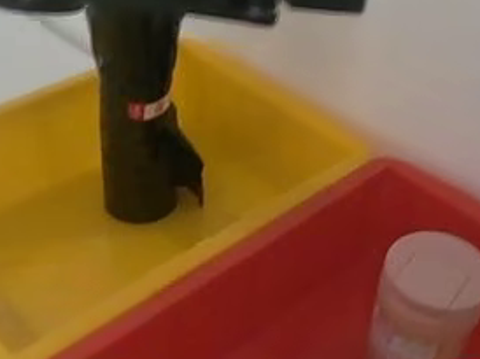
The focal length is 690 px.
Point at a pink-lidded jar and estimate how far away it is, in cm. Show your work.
Pixel: (437, 279)
Endpoints: (377, 298), (469, 337)
Apparent size = sqrt((469 - 377)**2 + (337 - 298)**2) = 100 px
Physical size ~ 4.6 cm
Depth = focal length * physical size / apparent size = 690 * 4.6 / 100 = 31.7 cm
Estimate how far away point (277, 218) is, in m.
0.354
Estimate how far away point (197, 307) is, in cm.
32.4
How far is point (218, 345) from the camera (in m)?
0.358
